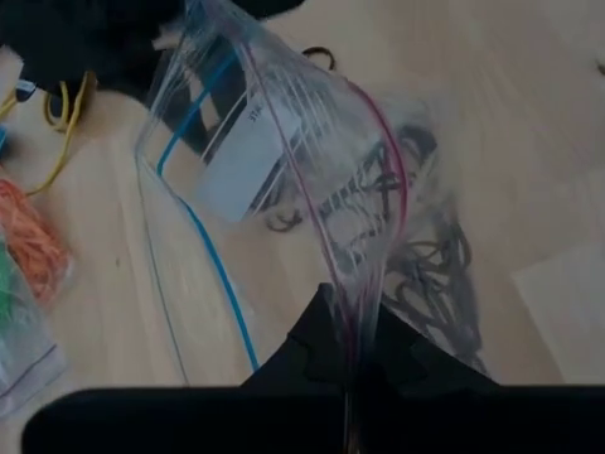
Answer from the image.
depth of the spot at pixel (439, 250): 240 mm
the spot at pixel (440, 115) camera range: 257 mm
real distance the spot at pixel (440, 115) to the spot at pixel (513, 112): 42 mm
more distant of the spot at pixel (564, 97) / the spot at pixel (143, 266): the spot at pixel (143, 266)
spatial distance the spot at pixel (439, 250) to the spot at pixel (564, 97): 112 mm
